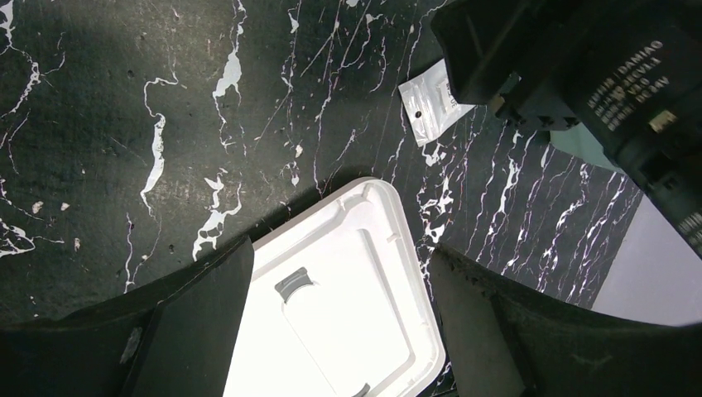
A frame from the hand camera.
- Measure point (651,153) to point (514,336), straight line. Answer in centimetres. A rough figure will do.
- About 10 centimetres.
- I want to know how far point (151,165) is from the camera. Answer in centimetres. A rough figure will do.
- About 21 centimetres.
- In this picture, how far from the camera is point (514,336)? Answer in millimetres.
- About 75 millimetres.
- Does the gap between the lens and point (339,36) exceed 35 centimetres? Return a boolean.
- False
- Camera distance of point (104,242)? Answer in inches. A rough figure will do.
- About 8 inches.
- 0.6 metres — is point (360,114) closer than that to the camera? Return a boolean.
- True
